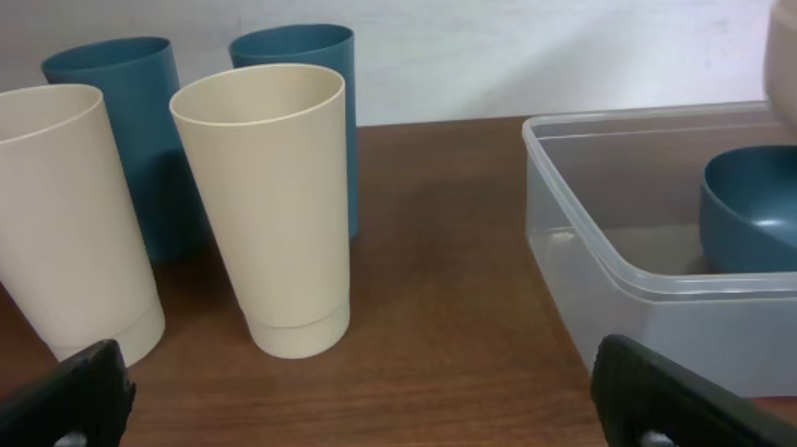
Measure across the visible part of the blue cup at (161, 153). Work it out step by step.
Real span ≈ 17.1 cm
Edge pixels: (98, 43), (206, 231)
Span in the image = √((206 - 98)² + (231 - 43)²) = 217 px
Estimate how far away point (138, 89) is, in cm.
33.5
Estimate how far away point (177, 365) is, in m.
0.313
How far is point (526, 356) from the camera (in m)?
0.299
